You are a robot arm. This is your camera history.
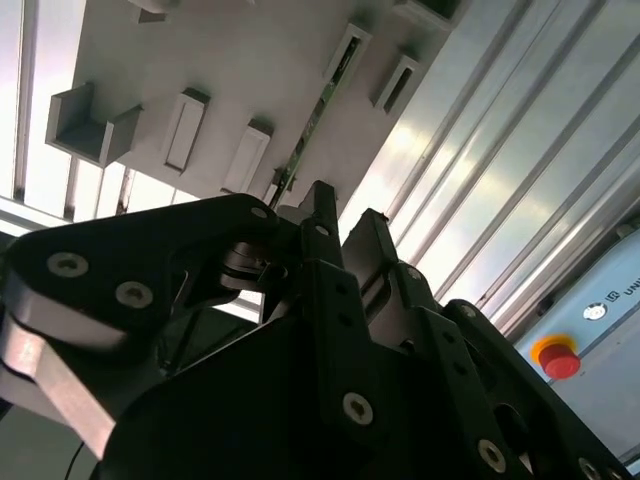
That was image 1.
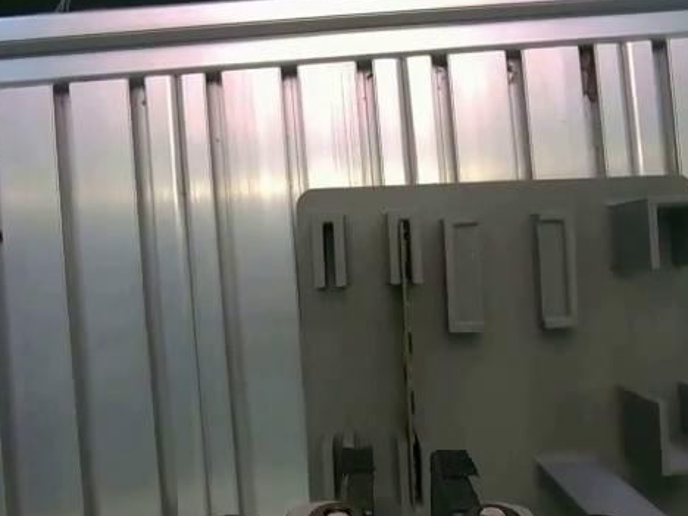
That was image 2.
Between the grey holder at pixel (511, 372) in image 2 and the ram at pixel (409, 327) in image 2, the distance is 2.3 inches.
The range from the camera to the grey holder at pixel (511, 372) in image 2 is 11.6 inches.
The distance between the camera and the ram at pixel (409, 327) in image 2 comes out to 11.4 inches.
